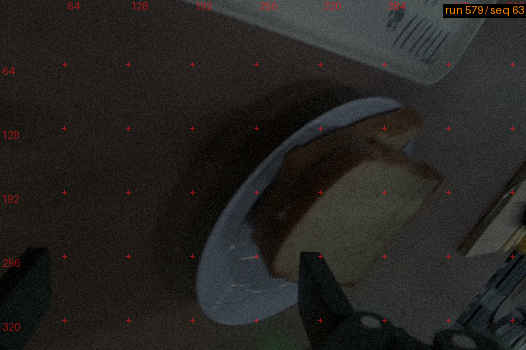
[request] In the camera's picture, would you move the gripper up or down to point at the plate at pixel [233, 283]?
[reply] down
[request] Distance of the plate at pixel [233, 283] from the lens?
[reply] approx. 333 mm
